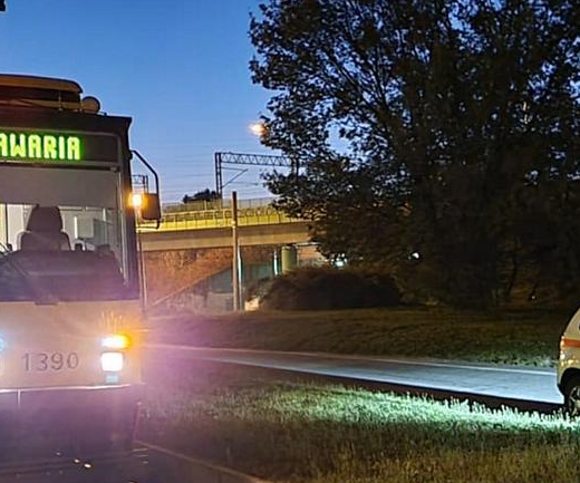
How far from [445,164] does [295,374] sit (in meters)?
13.1

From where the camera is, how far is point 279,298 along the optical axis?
55.5m

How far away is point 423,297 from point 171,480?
29093 mm

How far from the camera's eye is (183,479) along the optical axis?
492 inches

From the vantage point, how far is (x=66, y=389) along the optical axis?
10859 mm

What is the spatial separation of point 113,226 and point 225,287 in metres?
66.9

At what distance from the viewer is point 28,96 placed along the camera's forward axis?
11580 mm

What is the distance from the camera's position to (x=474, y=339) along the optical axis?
33.1 m

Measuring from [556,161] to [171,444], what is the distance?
2551 centimetres

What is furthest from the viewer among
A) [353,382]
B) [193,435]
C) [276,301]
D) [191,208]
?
[191,208]

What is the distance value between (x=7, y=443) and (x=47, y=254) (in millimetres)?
1668

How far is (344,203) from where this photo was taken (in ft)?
128

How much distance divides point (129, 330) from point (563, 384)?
732 cm

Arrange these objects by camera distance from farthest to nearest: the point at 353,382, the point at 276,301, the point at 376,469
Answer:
the point at 276,301, the point at 353,382, the point at 376,469

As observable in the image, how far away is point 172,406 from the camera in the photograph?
59.4 feet

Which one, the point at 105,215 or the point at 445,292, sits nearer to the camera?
the point at 105,215

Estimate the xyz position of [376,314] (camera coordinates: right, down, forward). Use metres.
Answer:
(3.09, 2.58, 43.96)

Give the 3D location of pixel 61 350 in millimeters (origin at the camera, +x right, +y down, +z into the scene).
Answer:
(-1992, 953, 10869)

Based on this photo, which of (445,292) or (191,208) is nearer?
(445,292)

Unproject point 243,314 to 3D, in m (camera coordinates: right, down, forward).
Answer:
(-2.01, 3.15, 53.87)

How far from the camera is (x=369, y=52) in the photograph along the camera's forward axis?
38932 millimetres

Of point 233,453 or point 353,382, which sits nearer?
point 233,453

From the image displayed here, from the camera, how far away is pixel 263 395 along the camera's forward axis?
62.7 ft
